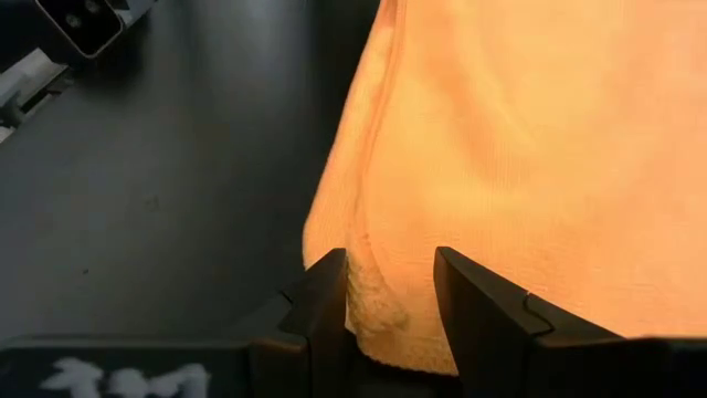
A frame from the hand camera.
(1) how much to move the arm left or right and up or down so it lines up with the cloth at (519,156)
I need it in cm. Answer in a sentence.
Solution: Before approaching the cloth, the arm must first move 5.8 cm to the right and 2.0 cm up.
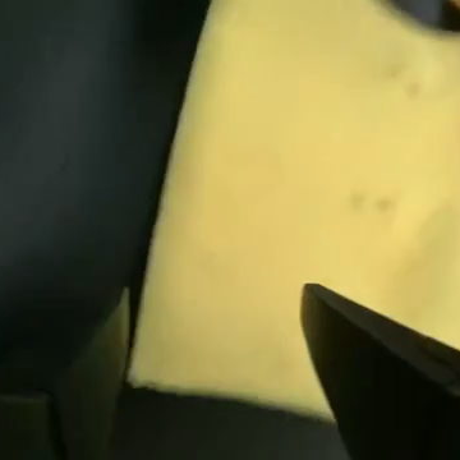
(2) how much to move the arm left or right and up or down so it lines up with the yellow towel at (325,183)
I need it in cm. Answer in a sentence.
Solution: Before approaching the yellow towel, the arm must first move 5.9 cm to the right and 1.1 cm up.
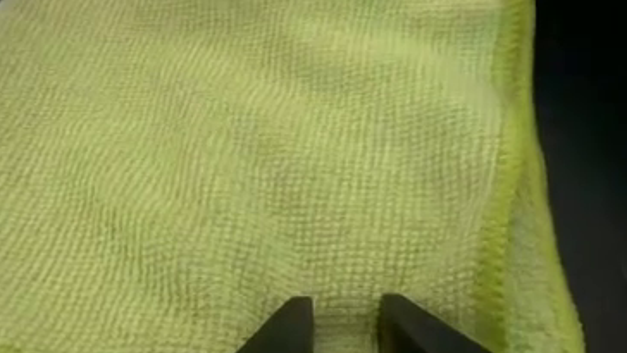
(3) how much to move the arm left or right and up or down so it lines up with the towel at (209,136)
I need it in cm. Answer in a sentence.
Solution: Before approaching the towel, the arm must first move 3.0 cm to the left and 2.8 cm up.
